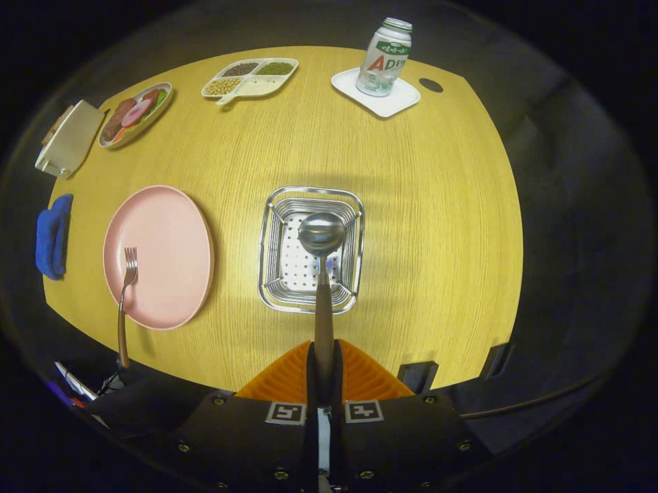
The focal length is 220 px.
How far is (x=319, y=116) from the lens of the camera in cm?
27.2

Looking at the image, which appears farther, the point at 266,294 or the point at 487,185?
the point at 487,185

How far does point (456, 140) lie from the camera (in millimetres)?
281

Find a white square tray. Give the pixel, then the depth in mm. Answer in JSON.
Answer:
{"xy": [386, 104], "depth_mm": 272}

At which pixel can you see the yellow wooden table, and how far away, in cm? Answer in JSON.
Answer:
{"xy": [417, 226], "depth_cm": 26.4}

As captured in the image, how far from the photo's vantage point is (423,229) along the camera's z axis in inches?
10.40

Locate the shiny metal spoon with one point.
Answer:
(321, 236)

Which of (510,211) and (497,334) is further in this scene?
(510,211)

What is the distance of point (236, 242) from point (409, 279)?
8.56 inches

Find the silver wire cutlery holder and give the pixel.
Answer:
(270,274)

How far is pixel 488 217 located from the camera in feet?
0.896

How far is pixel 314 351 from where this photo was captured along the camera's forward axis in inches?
4.70

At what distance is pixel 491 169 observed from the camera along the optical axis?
0.281 metres

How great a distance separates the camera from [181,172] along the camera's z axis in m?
0.254

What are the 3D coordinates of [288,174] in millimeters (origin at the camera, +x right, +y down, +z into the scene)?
(-50, -105, 262)

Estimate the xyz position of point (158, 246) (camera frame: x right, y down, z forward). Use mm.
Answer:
(-236, -1, 238)

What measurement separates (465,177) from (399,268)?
0.198m

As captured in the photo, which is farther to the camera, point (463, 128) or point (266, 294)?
point (463, 128)

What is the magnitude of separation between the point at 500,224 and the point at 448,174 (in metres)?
0.128

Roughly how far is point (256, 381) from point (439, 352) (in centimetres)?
26.3

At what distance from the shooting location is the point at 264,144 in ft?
0.869
